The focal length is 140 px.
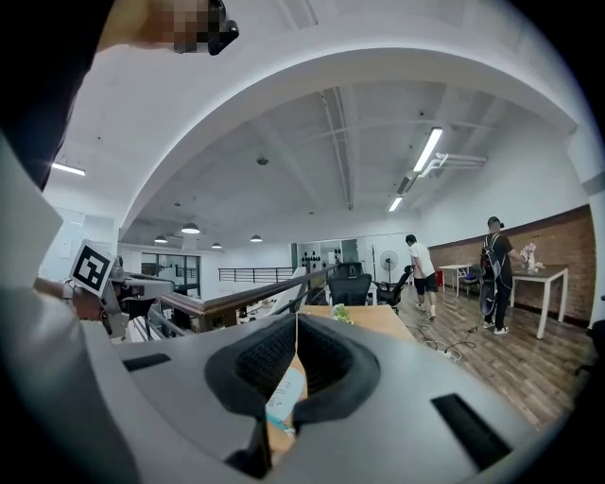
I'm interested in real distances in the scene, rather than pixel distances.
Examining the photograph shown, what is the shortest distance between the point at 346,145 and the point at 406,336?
2962mm

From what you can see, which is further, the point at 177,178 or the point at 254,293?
the point at 177,178

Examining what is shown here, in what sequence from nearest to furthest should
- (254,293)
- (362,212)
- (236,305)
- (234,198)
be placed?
(236,305) < (254,293) < (234,198) < (362,212)

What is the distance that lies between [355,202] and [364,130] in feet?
10.67

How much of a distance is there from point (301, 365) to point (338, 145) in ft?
10.85

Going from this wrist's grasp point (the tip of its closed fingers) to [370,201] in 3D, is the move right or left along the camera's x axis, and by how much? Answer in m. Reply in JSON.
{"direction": "right", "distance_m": 2.658}

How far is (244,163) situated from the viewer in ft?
9.41

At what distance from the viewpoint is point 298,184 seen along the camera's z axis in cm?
393.8

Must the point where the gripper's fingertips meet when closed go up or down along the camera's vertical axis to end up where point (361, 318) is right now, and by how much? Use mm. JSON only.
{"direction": "down", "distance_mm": 473}

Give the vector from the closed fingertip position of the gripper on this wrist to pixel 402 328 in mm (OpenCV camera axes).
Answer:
(588, 432, 534)

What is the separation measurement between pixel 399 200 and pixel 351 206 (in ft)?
6.16

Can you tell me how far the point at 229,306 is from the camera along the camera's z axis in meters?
0.62

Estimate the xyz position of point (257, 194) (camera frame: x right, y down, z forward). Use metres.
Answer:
(-1.364, -1.567, 4.244)

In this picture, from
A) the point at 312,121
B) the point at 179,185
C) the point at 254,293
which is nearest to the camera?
the point at 254,293

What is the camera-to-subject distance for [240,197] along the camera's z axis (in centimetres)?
417.8

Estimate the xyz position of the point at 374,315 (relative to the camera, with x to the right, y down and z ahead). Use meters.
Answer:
(0.540, 0.522, 0.907)

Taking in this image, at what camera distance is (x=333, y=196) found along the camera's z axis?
476.3cm

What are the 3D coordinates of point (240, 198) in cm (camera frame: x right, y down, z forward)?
(-195.2, -145.6, 429.1)

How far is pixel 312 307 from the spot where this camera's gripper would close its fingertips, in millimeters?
1262

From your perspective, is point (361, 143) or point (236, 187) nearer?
point (361, 143)

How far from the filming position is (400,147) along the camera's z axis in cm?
230.8

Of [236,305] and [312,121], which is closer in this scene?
[236,305]

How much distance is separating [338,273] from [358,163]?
2856 mm

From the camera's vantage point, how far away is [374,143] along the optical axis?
7.655 feet

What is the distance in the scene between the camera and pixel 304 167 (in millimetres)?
3350

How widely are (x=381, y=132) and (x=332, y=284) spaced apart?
2831 millimetres

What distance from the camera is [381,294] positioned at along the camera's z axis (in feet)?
7.79
